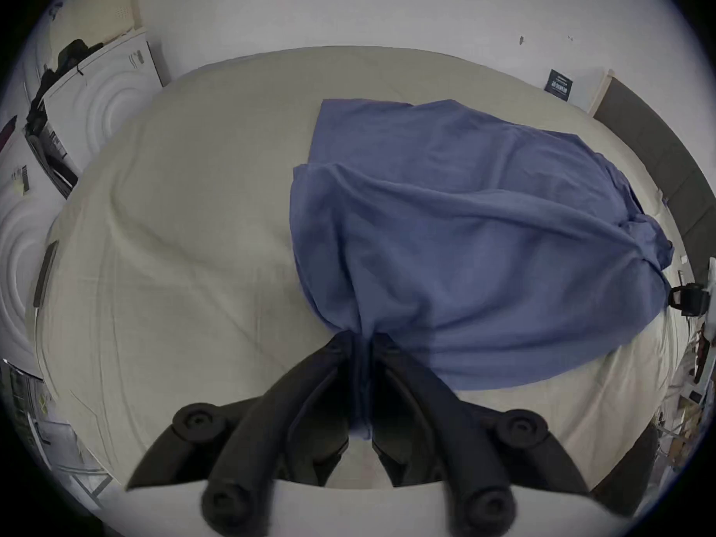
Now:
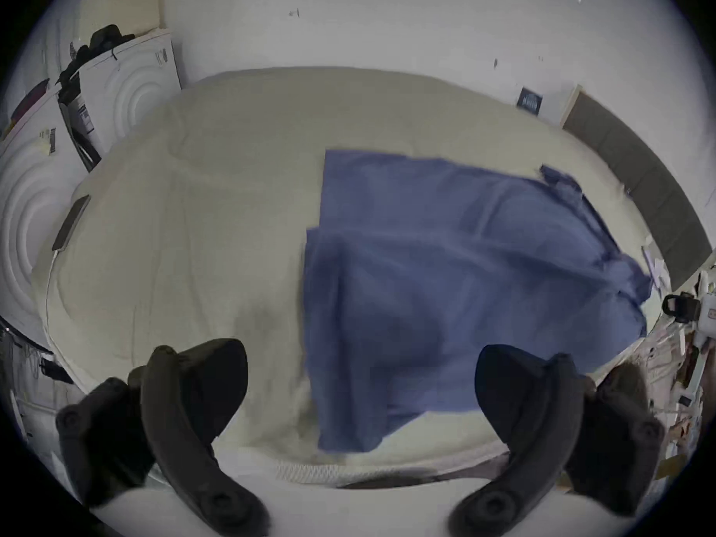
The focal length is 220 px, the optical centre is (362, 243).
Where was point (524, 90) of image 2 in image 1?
[553, 73]
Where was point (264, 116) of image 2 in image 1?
[216, 124]
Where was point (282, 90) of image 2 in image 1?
[254, 81]
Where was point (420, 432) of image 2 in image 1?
out of view
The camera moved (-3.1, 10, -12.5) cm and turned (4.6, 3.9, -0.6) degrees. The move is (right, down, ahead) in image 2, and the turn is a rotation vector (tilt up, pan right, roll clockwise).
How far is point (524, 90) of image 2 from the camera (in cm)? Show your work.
Match in image 1: (553, 73)
Lens distortion: too large to triangulate
Depth by eye ≈ 81.6 cm
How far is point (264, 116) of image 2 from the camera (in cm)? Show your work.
Match in image 1: (216, 124)
Lens distortion: too large to triangulate
Depth by eye ≈ 36.5 cm
